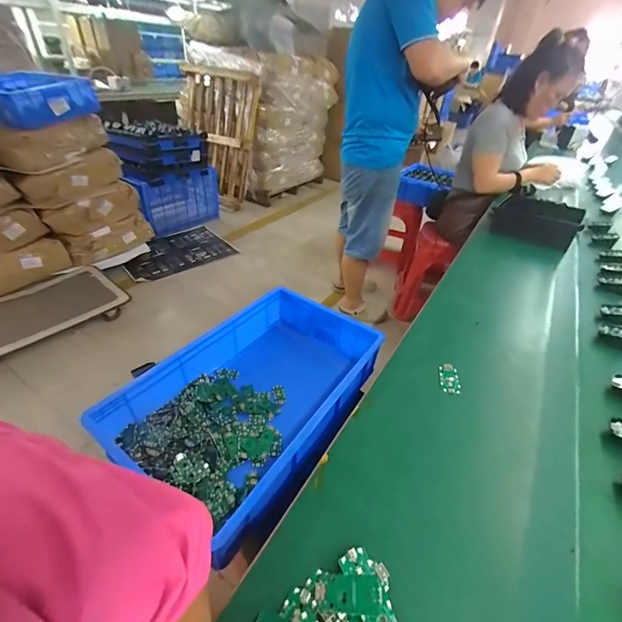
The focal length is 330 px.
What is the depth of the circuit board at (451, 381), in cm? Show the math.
Endpoints: (445, 363), (452, 395)
True span ≈ 5.7 cm
Span in pixels = √((452 − 445)² + (395 − 363)²) = 33 px
Distance from the camera = focal length × true span ÷ span in pixels = 330 × 5.7 ÷ 33 = 57.0 cm
